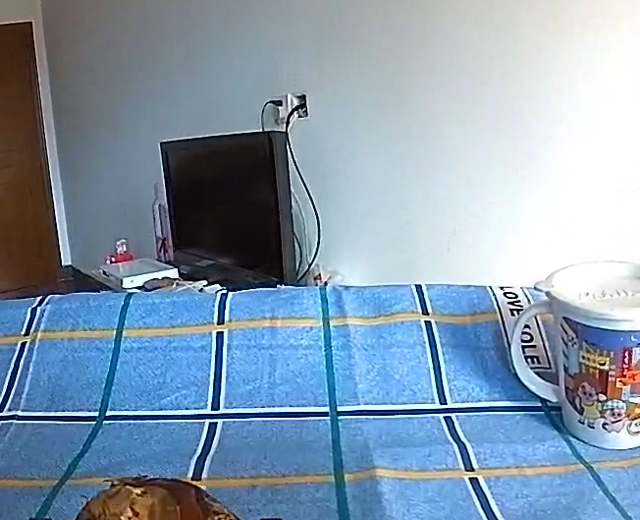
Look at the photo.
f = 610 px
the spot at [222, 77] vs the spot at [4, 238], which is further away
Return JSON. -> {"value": "spot at [4, 238]"}
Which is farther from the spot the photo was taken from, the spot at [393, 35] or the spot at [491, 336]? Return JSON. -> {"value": "spot at [393, 35]"}
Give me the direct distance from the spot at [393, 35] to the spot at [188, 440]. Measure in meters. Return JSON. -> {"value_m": 1.31}
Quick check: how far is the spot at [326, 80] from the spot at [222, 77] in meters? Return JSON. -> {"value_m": 0.60}
